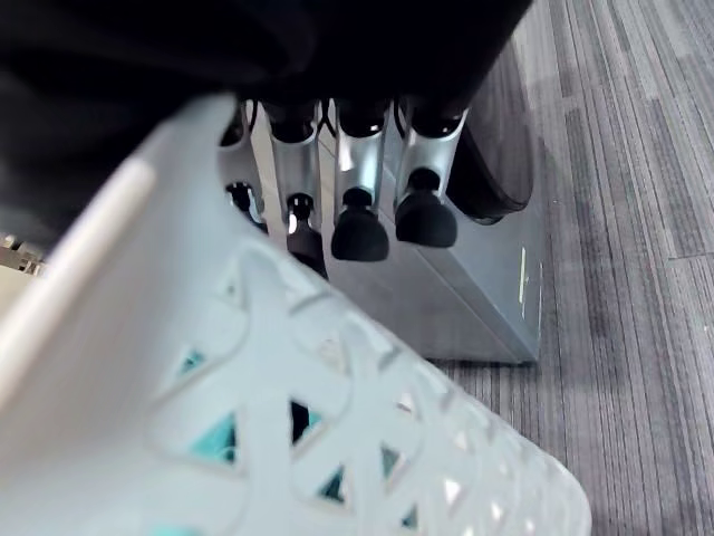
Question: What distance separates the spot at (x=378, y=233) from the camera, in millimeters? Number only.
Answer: 126

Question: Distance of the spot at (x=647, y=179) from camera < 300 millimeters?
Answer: no

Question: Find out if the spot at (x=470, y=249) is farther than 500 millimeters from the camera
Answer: no

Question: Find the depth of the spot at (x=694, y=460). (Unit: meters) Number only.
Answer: 0.40

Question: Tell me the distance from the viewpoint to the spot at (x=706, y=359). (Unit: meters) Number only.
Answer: 0.43

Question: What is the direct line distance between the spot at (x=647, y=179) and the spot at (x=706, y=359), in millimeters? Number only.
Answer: 286

